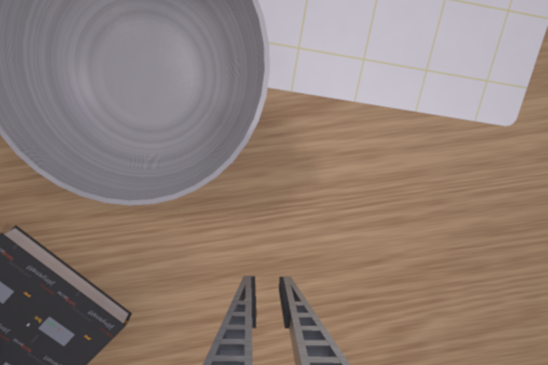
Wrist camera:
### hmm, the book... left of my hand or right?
left

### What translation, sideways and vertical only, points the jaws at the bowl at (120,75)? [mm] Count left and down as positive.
[101, -98]

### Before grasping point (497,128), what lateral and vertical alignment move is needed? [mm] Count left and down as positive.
[-194, -60]

